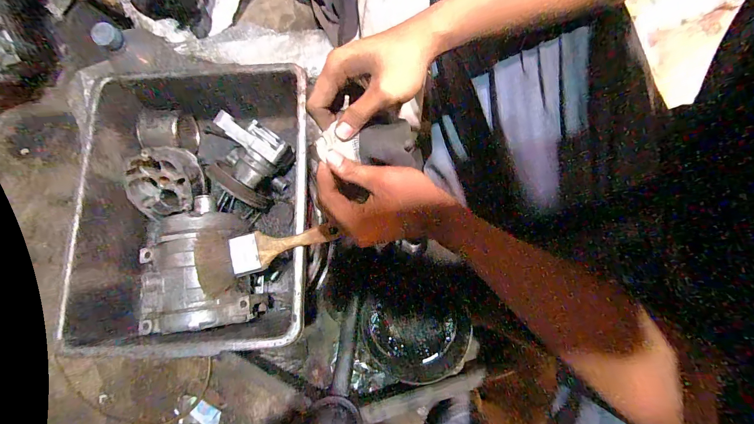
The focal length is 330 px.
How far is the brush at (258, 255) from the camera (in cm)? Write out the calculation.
Edge pixels: (203, 292), (336, 227)
Physical size across the line of sight ≈ 18.3 cm
Apparent size = √((336 - 203)² + (292 - 227)²) = 148 px
Depth = focal length · physical size / apparent size = 330 · 18.3 / 148 = 40.8 cm
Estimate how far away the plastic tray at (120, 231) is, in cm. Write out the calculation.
Edge pixels: (182, 69), (180, 358)
Physical size across the line of sight ≈ 43.3 cm
Apparent size = √((182 - 180)² + (358 - 69)²) = 289 px
Depth = focal length · physical size / apparent size = 330 · 43.3 / 289 = 49.4 cm
